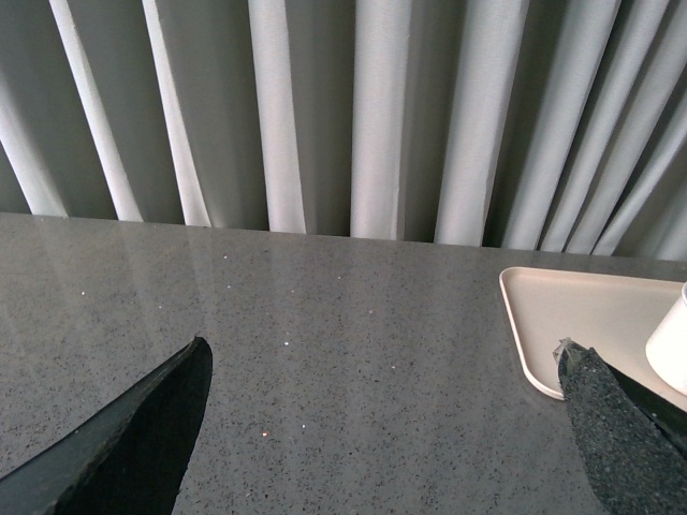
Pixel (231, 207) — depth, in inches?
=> Approximately 27.0 inches
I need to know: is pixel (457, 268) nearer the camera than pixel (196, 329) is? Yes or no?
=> No
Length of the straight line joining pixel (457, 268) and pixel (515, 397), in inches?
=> Approximately 9.0 inches
